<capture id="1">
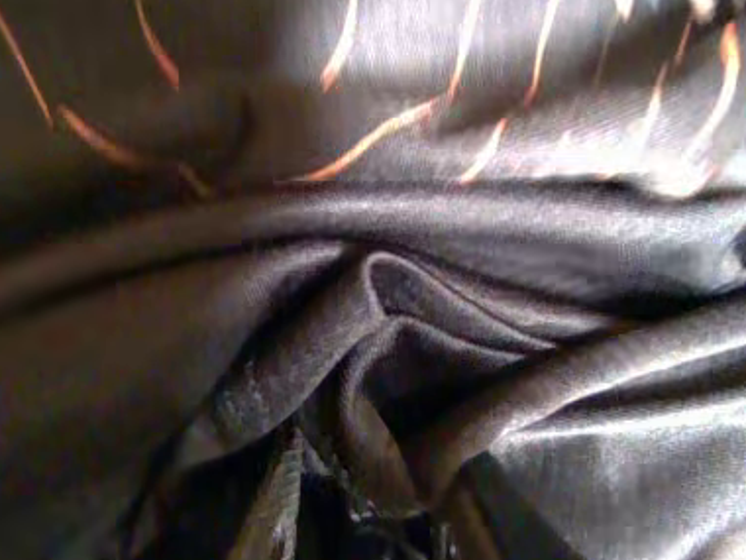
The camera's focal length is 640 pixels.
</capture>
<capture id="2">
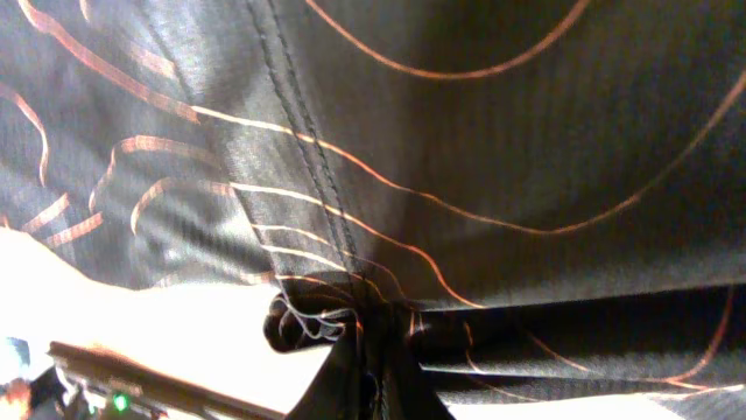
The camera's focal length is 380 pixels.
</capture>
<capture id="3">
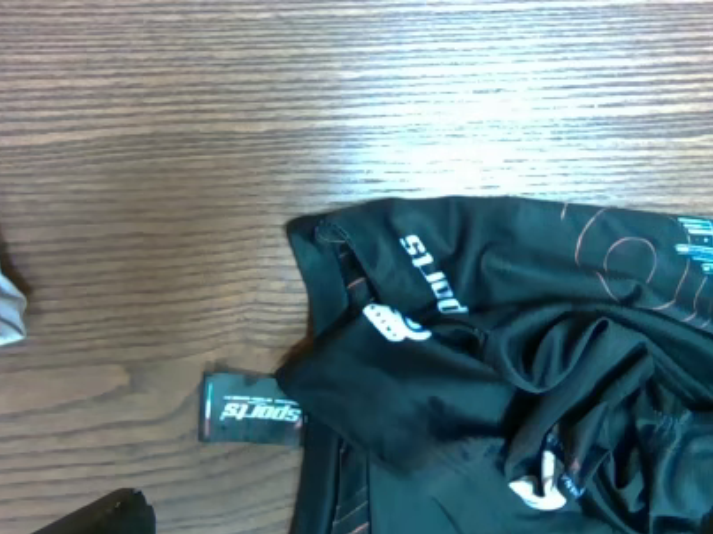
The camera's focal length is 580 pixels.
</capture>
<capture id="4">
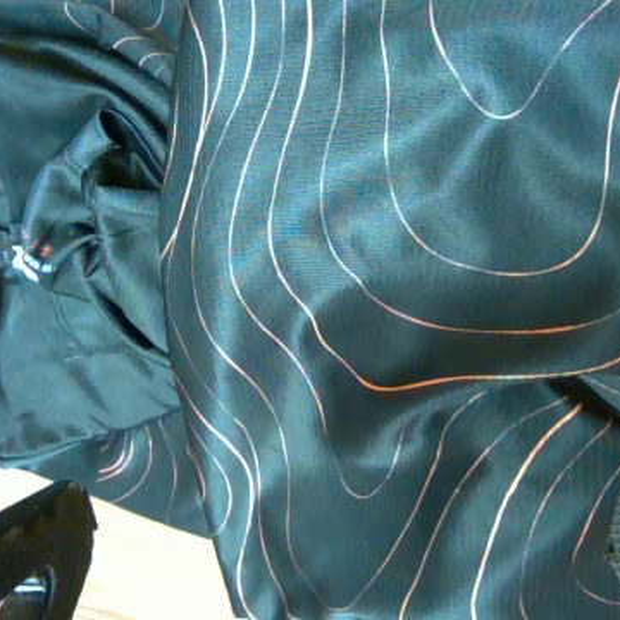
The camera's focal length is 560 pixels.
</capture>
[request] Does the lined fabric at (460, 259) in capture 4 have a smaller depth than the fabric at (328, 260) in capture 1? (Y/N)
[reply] N
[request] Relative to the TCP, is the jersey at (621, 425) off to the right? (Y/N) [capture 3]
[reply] Y
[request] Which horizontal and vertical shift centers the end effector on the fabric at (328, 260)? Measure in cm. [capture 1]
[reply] left: 0, up: 3
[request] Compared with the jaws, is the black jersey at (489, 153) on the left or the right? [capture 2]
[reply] right
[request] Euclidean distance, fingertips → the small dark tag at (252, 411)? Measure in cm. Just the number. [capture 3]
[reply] 17
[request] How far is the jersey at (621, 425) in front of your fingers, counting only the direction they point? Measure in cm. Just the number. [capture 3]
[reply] 14
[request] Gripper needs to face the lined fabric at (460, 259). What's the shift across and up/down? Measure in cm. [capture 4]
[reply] right: 3, up: 2
